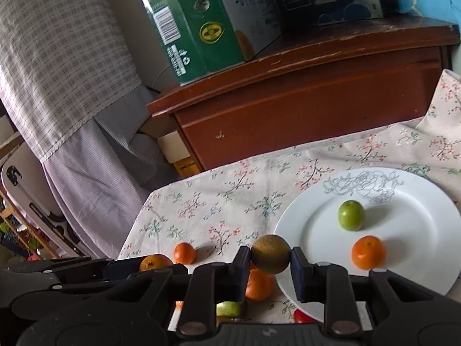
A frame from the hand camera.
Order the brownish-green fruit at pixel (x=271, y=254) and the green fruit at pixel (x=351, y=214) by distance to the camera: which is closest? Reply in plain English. The brownish-green fruit is closer.
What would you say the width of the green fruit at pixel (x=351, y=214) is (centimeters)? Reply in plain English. Best guess: 2.9 centimeters.
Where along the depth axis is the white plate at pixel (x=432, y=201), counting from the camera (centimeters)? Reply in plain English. Approximately 24.6 centimeters.
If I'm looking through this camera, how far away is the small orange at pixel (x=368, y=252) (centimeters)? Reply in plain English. It's 21.4 centimeters away.
